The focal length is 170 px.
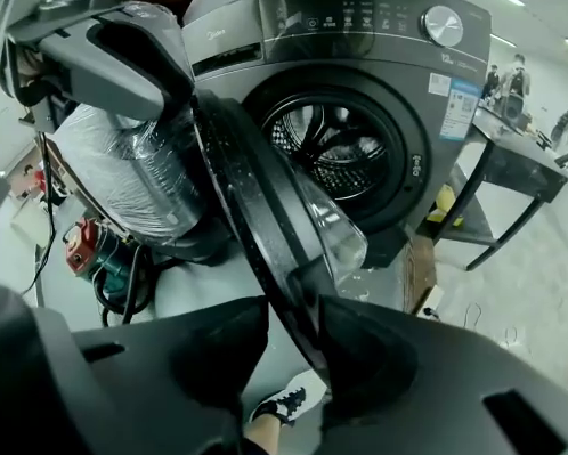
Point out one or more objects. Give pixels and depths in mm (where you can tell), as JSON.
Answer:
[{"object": "dark grey front-load washing machine", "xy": [386, 74], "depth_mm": 183}, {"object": "black-legged table", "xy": [511, 177]}]

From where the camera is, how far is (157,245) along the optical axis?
75.2cm

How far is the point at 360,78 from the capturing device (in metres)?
0.204

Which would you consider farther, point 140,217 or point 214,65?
point 140,217

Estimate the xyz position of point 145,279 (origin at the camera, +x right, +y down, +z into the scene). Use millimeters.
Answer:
(-749, 293, 784)

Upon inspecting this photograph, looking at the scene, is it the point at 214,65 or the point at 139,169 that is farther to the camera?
the point at 139,169

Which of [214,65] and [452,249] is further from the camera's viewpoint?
[452,249]

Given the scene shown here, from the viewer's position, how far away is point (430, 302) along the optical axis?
0.528m

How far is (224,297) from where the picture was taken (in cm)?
77.2

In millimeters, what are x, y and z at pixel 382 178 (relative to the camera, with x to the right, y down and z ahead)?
(250, -122, 384)

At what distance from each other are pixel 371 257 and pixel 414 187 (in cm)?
35.0

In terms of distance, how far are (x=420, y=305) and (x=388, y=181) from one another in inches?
22.43

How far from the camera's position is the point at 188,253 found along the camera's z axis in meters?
0.765

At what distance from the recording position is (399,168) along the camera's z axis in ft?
1.023

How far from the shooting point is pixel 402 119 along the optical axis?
0.232 meters

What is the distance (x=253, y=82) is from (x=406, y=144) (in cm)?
32.2

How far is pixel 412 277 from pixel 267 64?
885mm

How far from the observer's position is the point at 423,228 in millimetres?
732
